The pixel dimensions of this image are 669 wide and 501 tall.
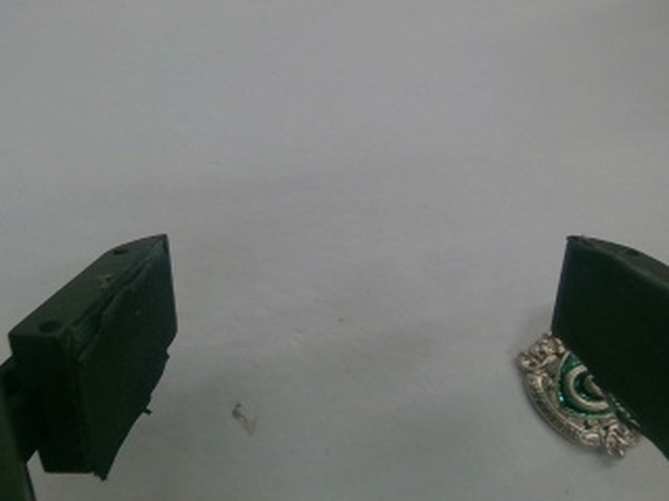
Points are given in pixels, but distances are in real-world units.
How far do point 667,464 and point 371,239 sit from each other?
10.2 cm

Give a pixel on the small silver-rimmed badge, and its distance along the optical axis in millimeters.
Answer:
[578,397], 126 millimeters

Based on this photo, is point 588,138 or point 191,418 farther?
point 588,138

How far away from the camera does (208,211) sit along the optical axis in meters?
0.146

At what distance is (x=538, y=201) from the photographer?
17.0 centimetres

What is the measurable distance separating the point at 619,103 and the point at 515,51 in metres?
0.053

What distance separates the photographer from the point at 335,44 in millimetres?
206

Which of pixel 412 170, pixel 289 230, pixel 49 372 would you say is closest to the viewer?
pixel 49 372

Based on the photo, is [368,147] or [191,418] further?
[368,147]

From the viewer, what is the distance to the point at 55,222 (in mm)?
135

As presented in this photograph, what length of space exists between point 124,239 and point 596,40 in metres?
0.250

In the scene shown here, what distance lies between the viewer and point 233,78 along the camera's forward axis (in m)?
0.183

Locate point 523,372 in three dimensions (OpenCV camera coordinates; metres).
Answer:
(0.054, 0.035, 0.132)

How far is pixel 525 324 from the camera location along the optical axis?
0.140 meters

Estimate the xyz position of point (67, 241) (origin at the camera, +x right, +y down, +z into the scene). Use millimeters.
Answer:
(-80, -3, 133)

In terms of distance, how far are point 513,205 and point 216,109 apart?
116mm

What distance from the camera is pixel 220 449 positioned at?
10.9 centimetres

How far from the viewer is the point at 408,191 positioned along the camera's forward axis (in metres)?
0.163
